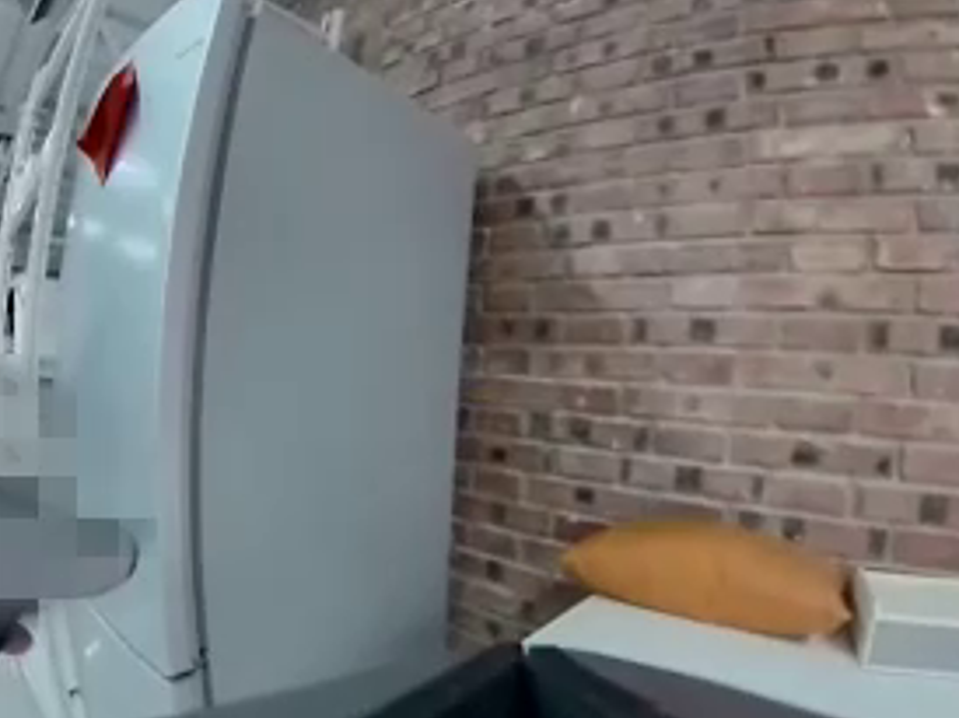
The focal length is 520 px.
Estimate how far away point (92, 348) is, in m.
0.592
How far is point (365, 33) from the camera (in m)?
1.260
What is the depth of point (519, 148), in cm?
98.9
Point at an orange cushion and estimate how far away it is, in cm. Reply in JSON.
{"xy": [708, 572], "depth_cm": 62.9}
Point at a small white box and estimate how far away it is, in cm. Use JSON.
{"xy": [911, 621], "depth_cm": 49.5}
